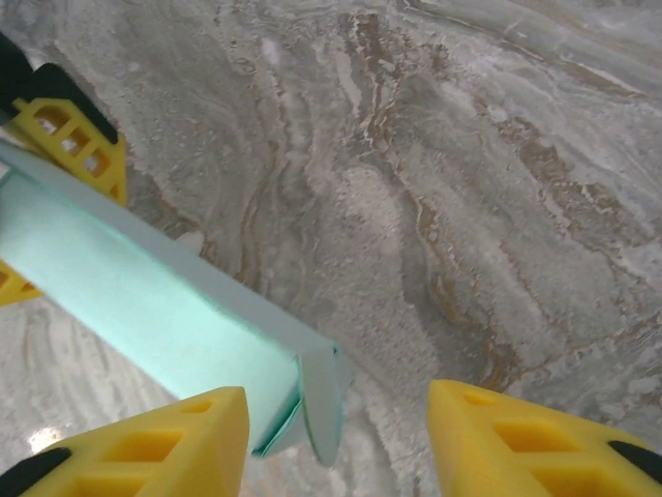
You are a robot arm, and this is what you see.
Of the point at (69, 257) and the point at (363, 20), which sits deeper in the scene? point at (363, 20)
Can you tell me whether the point at (592, 400) or the point at (237, 69) is closer to the camera? point at (592, 400)
I'd like the distance from the camera to the point at (562, 307). Give it in inches. 9.2
What is the distance between the camera and the point at (469, 65)? Give it in inches. 12.4
What's the camera's distance to the point at (473, 106)? Give it in inches. 11.7
